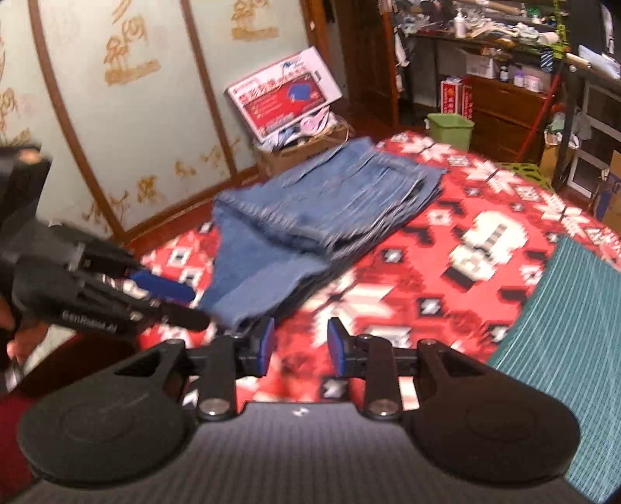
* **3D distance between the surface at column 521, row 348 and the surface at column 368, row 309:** 14.0 centimeters
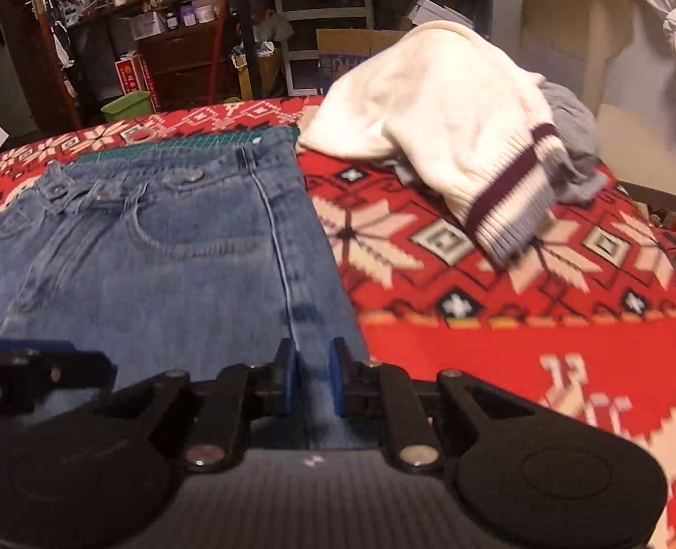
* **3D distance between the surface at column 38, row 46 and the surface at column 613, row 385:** 255.0 centimeters
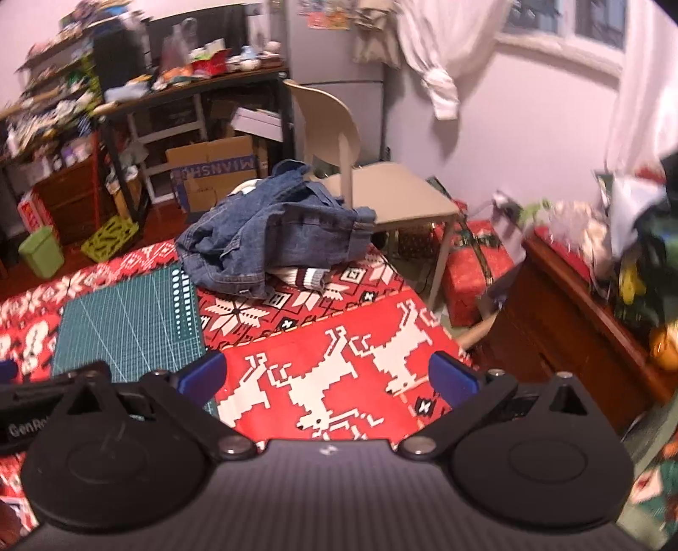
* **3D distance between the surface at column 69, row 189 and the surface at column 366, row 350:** 188.1 centimeters
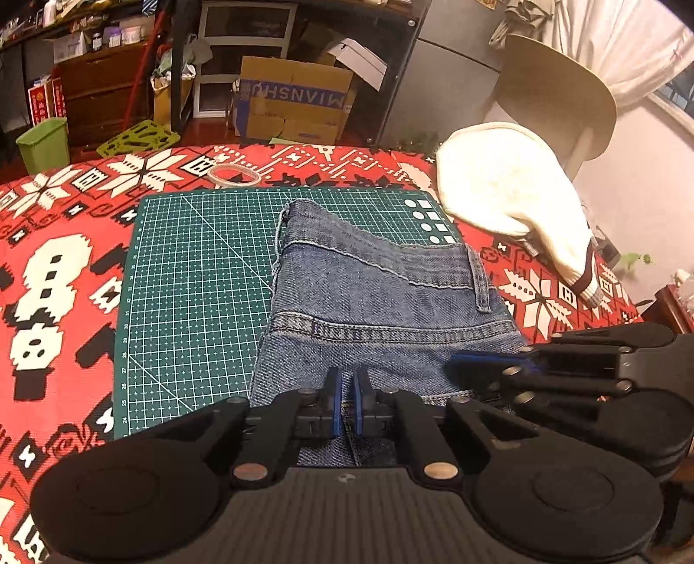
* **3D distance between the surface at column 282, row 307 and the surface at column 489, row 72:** 163.9 centimeters
